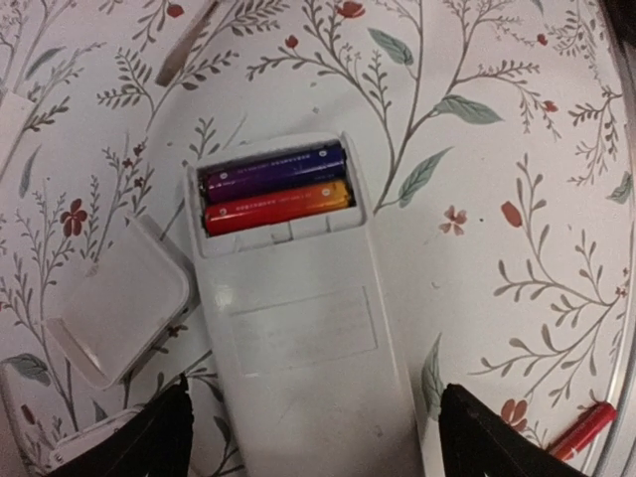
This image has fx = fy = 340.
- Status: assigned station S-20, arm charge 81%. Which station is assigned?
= The assigned station is S-20.
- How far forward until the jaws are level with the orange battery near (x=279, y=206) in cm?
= 2.8
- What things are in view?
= White device, batteries, loose white cover, floral-patterned surface, dark gripper tips
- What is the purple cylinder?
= It is a battery.
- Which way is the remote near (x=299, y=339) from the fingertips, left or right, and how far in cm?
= 0.4 to the left
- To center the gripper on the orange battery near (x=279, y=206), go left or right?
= left
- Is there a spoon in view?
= No, there is no spoon in view.
